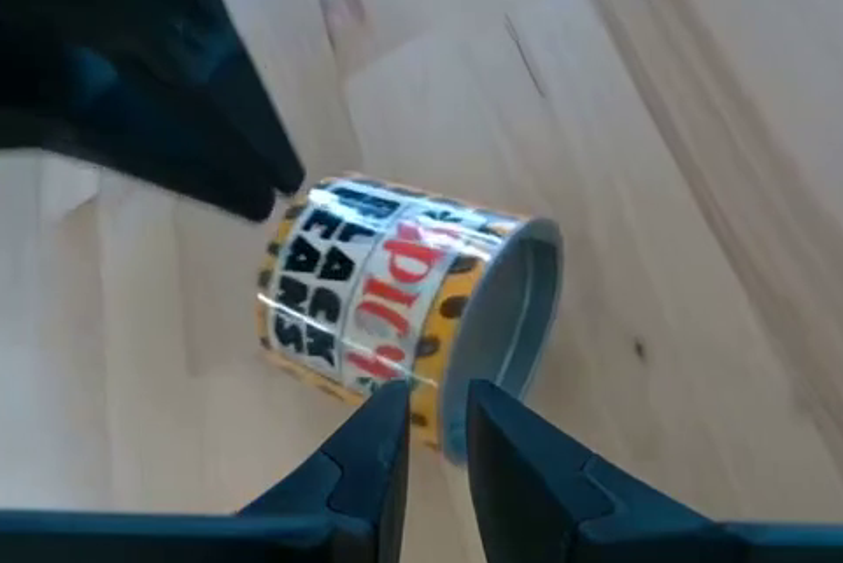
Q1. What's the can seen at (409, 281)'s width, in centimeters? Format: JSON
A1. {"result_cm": 5.5}

